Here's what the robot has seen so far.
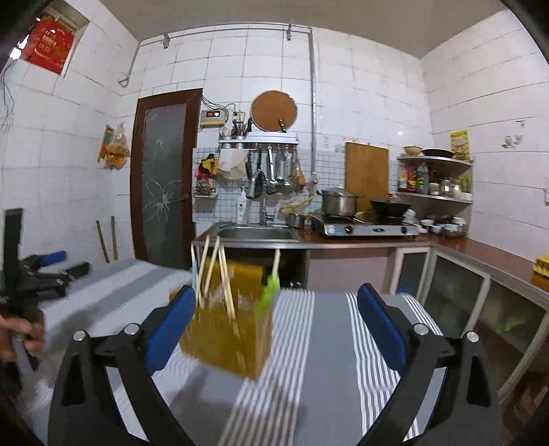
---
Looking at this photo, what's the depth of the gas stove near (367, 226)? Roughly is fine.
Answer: 118 centimeters
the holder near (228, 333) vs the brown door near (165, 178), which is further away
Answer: the brown door
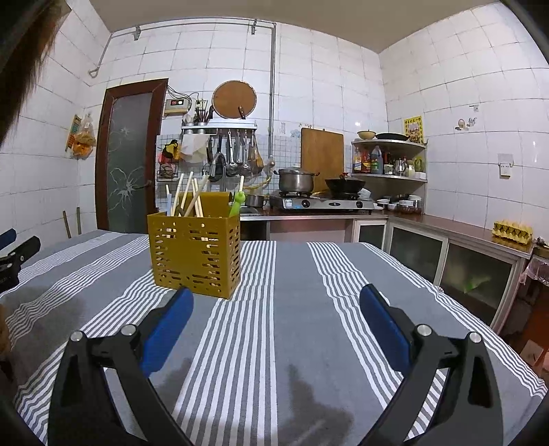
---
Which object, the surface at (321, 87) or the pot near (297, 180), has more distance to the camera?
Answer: the surface at (321, 87)
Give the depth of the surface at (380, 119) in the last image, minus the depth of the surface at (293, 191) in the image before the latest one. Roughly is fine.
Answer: 32 centimeters
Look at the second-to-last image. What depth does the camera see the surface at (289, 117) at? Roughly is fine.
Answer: 149 centimeters
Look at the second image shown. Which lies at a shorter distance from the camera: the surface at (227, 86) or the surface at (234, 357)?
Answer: the surface at (234, 357)
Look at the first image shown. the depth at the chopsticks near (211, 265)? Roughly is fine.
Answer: 33 centimeters
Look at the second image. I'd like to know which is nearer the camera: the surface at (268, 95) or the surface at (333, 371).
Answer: the surface at (333, 371)
